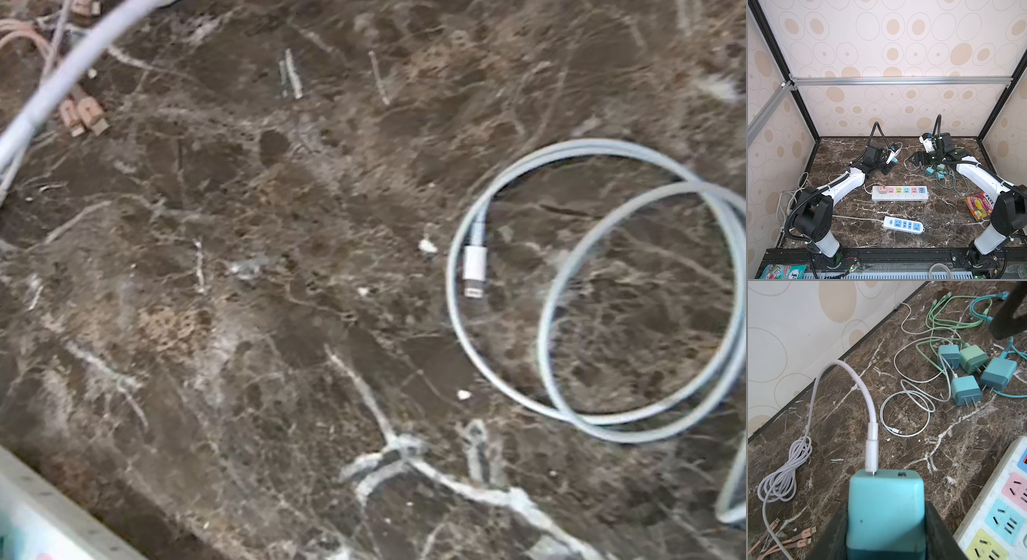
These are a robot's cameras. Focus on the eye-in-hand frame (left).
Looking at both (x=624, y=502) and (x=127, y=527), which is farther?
(x=127, y=527)

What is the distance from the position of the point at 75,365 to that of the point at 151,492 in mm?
70

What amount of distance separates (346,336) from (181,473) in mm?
90

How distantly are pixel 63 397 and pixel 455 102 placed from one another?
21.9 cm

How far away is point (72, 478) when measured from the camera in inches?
12.58

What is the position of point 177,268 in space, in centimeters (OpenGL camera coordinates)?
(-9.3, 0.5, -33.1)

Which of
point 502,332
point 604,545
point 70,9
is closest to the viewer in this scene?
point 604,545

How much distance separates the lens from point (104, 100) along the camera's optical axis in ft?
1.201

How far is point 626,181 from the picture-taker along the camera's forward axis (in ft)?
0.967

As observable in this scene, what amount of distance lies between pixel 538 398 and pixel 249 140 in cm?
16.3

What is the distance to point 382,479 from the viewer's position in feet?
0.950

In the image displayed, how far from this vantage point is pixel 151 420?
0.317 meters

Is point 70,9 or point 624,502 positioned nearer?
point 624,502

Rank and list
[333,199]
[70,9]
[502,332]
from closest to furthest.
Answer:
[502,332] → [333,199] → [70,9]

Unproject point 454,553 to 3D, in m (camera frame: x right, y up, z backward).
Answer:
(0.026, -0.091, -0.278)

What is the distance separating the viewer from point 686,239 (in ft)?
0.939

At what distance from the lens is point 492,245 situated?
30.1 centimetres

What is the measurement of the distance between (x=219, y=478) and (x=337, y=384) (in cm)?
6.2

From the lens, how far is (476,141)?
0.312 meters

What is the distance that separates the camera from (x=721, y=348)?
273mm

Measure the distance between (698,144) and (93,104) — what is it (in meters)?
0.274

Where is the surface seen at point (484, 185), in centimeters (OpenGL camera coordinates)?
(4.1, 3.6, -30.7)

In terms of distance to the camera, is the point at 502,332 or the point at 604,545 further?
the point at 502,332
